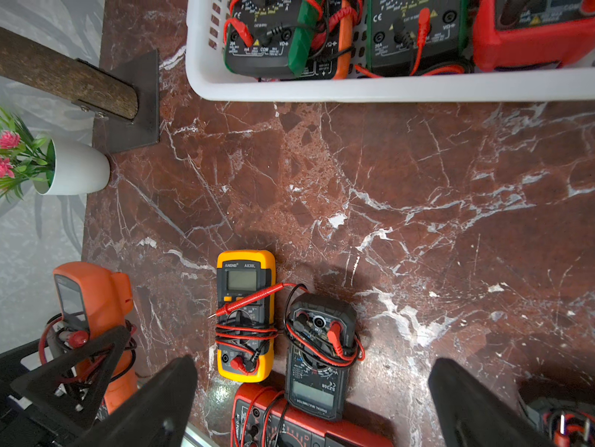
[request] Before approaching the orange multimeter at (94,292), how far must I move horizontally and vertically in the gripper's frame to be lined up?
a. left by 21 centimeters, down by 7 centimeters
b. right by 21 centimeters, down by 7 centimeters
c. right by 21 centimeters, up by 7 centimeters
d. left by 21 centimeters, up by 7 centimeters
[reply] a
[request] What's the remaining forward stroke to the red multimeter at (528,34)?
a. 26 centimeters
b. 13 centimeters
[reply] b
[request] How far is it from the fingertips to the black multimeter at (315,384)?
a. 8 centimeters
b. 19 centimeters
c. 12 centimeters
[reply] b
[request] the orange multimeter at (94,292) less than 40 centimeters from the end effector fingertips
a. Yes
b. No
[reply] a
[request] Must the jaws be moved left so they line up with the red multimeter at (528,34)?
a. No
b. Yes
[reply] a
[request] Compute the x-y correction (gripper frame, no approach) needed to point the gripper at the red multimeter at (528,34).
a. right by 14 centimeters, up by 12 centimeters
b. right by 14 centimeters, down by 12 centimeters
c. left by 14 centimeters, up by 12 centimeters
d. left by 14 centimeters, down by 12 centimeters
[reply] a
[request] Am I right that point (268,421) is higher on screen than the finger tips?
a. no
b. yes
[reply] a
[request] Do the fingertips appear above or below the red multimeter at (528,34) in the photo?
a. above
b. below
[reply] b
